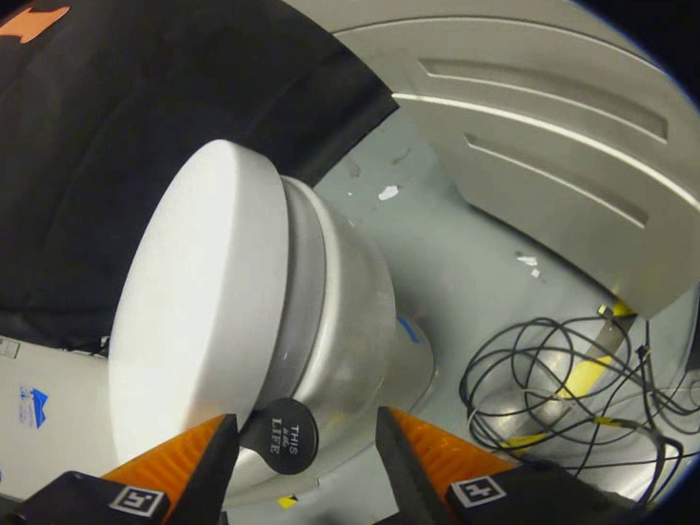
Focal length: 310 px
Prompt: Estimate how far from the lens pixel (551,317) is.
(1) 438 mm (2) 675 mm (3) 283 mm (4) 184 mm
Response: 1

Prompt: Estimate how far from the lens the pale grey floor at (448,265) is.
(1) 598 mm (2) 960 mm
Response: 1

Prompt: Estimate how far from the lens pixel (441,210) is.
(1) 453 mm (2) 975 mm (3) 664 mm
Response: 3

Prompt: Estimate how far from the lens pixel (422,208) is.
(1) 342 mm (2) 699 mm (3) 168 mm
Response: 2

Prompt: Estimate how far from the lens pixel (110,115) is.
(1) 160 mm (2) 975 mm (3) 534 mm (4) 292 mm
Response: 3

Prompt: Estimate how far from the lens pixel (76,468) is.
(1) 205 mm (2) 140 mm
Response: 1

